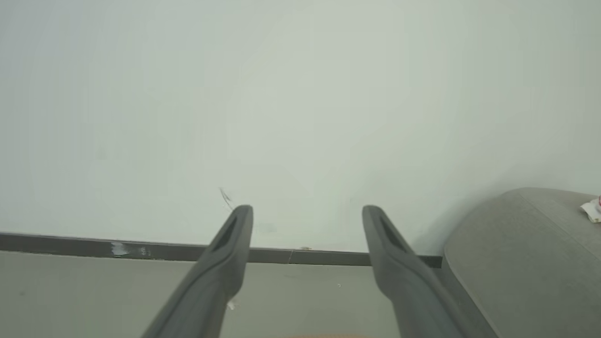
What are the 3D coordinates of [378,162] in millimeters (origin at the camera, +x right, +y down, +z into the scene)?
(148, -12, 530)

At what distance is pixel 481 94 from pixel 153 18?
1.694 feet

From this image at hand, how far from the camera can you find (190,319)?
0.201ft

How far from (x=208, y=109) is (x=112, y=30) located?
5.90 inches

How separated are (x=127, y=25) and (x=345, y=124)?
33.4 cm

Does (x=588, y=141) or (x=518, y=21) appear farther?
(x=588, y=141)

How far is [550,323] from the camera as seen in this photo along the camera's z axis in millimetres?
400

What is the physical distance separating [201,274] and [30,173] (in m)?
0.554

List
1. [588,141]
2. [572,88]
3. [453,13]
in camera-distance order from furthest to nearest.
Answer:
1. [588,141]
2. [572,88]
3. [453,13]

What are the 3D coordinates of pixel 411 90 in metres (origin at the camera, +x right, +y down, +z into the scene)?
(0.182, -0.129, 0.457)

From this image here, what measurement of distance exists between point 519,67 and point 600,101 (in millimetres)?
238

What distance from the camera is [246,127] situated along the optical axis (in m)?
0.458

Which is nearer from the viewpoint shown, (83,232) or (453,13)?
(453,13)

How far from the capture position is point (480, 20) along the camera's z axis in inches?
15.99

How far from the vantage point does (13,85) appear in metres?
0.377

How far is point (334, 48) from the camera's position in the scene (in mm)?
406

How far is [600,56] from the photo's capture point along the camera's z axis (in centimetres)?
45.9

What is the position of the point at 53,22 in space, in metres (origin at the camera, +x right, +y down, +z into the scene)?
(-0.304, -0.180, 0.345)

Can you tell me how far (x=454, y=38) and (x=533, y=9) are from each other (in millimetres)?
130

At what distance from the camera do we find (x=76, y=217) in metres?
0.507

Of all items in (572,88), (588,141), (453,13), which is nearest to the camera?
(453,13)

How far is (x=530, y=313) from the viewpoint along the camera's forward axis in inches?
16.93

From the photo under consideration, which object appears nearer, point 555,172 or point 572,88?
point 572,88
